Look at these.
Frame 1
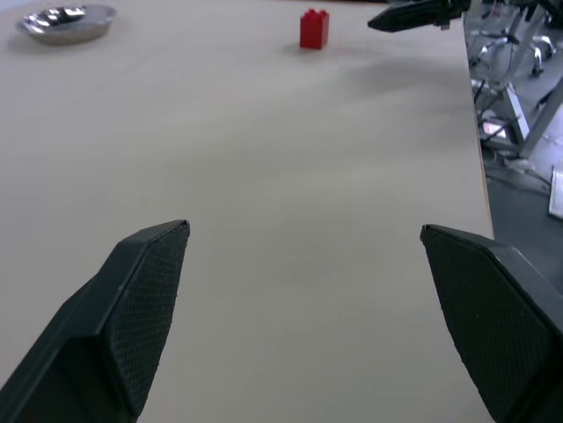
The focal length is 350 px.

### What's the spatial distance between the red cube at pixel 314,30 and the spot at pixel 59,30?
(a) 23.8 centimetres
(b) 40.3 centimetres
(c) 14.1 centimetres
(b)

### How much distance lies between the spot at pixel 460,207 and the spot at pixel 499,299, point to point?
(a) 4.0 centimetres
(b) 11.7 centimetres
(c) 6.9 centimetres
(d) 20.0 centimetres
(d)

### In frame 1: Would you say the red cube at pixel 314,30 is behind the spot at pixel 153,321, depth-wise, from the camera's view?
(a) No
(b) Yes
(b)

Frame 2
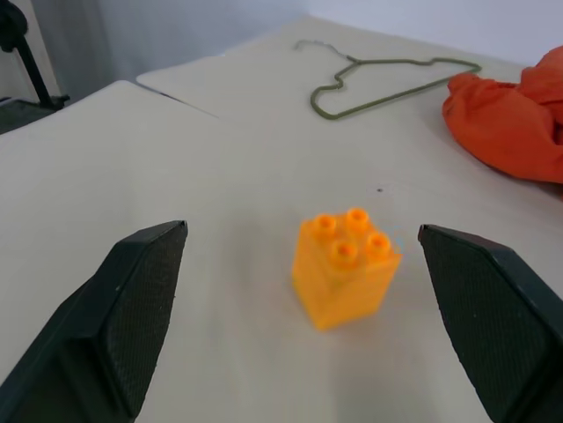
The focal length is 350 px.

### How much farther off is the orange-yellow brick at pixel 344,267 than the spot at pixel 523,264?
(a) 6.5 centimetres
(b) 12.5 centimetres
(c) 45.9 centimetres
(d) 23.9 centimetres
(a)

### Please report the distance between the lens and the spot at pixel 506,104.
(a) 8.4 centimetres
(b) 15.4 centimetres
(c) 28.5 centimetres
(c)

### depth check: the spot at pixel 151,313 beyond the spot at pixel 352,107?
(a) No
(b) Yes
(a)

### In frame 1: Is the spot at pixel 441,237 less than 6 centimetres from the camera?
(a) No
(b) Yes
(a)

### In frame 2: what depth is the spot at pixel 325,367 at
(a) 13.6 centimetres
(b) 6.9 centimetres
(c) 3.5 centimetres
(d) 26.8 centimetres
(a)

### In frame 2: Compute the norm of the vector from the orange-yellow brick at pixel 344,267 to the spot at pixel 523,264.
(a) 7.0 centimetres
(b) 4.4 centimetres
(a)

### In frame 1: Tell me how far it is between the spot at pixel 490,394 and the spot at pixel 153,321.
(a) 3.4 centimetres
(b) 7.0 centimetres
(b)

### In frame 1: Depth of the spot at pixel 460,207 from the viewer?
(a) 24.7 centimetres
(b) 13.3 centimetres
(a)

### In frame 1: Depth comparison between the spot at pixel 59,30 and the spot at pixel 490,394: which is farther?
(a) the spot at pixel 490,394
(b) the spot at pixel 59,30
(b)

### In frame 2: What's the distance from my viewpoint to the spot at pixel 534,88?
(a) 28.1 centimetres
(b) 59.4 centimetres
(a)

